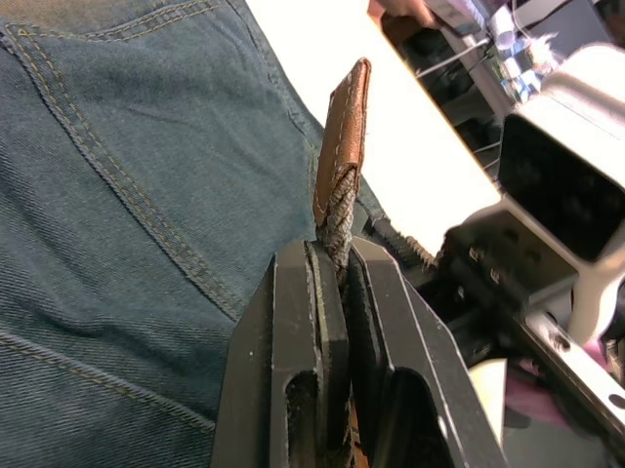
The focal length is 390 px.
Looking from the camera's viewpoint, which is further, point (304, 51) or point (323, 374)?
point (304, 51)

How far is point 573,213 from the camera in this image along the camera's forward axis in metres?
0.12

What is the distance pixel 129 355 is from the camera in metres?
0.15

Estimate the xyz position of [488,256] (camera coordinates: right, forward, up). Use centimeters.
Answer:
(6.3, 13.4, -0.9)

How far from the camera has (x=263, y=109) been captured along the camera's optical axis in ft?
0.88

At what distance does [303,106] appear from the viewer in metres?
0.30

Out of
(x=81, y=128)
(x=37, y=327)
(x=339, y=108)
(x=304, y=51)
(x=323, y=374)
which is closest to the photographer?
(x=323, y=374)

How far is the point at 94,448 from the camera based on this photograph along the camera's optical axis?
13.1cm

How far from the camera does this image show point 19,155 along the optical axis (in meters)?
0.15

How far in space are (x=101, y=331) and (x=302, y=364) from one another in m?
0.12

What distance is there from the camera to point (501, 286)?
13.0cm

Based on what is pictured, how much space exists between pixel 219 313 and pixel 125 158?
0.09 metres

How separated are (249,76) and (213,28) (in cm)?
3.8

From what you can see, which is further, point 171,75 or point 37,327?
point 171,75

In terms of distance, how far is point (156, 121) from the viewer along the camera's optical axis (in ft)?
0.67

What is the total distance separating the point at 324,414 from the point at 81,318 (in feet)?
0.40

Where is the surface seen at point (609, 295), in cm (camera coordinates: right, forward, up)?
(10.1, 12.6, -2.1)

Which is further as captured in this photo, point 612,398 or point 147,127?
point 147,127

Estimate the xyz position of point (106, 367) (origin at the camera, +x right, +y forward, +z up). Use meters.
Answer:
(-0.077, 0.143, -0.051)

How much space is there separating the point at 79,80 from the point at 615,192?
217 millimetres

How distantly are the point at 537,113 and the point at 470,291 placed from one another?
7.2 centimetres

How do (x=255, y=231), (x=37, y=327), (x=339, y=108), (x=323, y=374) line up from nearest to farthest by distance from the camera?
(x=323, y=374) → (x=339, y=108) → (x=37, y=327) → (x=255, y=231)

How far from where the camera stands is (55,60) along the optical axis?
0.580 ft
